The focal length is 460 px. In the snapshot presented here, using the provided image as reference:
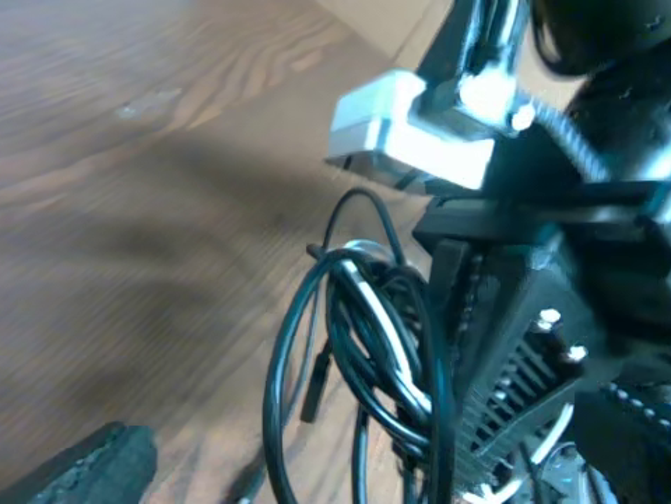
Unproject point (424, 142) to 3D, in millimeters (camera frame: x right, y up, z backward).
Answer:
(25, 30, -125)

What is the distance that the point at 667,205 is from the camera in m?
0.11

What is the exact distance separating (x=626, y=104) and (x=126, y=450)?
0.19 metres

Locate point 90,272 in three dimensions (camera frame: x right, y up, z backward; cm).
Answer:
(-16.4, -1.4, -30.9)

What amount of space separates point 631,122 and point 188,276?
29.4 cm

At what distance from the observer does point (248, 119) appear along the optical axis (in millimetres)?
491

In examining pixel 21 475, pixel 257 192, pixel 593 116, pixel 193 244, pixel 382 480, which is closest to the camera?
pixel 593 116

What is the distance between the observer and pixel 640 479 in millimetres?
82

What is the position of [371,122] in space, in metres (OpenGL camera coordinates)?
(0.010, 0.035, -0.124)

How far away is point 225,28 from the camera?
0.59 metres

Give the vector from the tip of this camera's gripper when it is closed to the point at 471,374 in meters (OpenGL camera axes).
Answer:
(0.039, -0.004, -0.043)

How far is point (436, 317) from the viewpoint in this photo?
147 millimetres

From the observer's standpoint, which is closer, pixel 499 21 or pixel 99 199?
pixel 499 21

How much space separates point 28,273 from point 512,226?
28.7cm

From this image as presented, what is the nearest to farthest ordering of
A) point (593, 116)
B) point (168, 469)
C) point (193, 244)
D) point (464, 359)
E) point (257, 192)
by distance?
point (464, 359), point (593, 116), point (168, 469), point (193, 244), point (257, 192)

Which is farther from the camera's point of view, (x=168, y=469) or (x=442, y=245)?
(x=168, y=469)

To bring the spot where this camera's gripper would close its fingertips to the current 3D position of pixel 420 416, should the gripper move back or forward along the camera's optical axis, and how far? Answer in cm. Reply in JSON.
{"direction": "forward", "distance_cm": 4.5}

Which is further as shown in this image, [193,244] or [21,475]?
[193,244]

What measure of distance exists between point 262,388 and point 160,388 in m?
0.07

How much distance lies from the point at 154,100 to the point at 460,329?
399 mm

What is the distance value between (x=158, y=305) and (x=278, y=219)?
14.4 cm

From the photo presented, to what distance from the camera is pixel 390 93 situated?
122mm

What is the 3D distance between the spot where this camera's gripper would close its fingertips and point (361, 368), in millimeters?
55

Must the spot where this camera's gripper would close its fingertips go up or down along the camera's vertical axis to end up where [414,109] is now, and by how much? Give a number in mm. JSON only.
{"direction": "up", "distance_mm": 73}

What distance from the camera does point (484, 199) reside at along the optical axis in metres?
0.17

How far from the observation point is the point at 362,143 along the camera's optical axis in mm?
126

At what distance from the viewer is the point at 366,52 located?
0.77 metres
